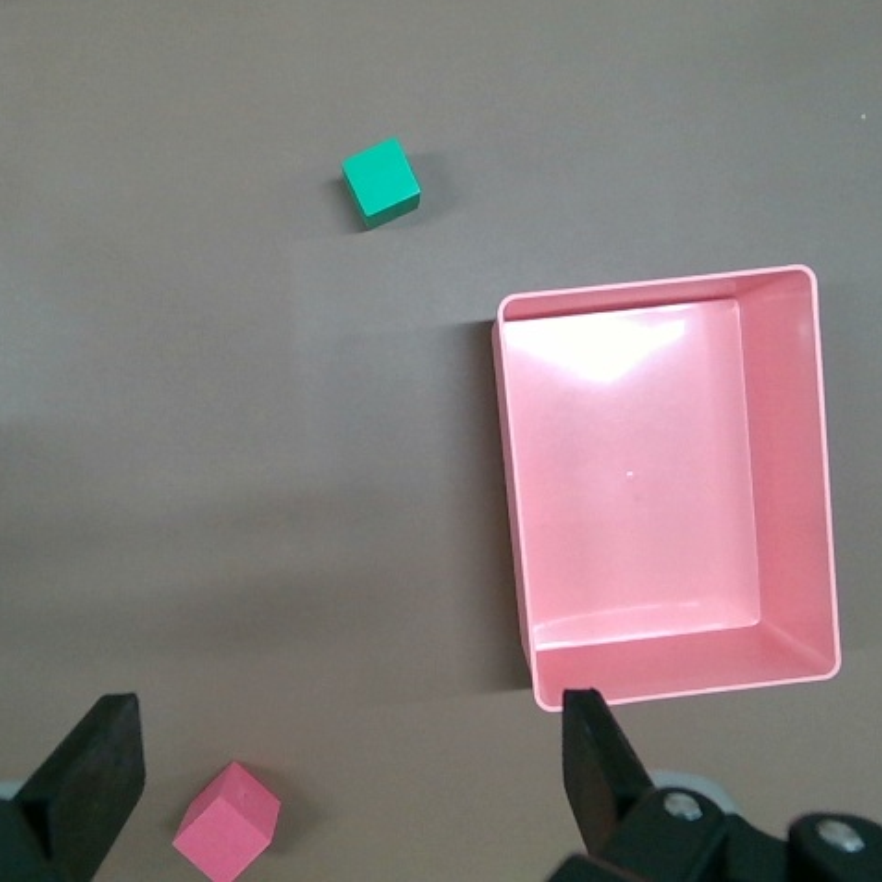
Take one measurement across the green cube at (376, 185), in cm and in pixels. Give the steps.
Actual size: about 5.1 cm
Endpoints: (354, 195), (411, 170)
Size in the image = sqrt((411 - 354)^2 + (195 - 170)^2) = 62 px
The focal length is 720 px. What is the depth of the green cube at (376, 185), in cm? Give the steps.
Distance from the camera = focal length * actual size / size in the image = 720 * 5.1 / 62 = 59.2 cm
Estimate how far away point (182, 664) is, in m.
0.650
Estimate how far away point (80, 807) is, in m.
0.121
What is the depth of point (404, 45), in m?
0.609
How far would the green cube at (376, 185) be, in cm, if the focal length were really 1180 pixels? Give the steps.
Distance from the camera = focal length * actual size / size in the image = 1180 * 5.1 / 62 = 97.1 cm
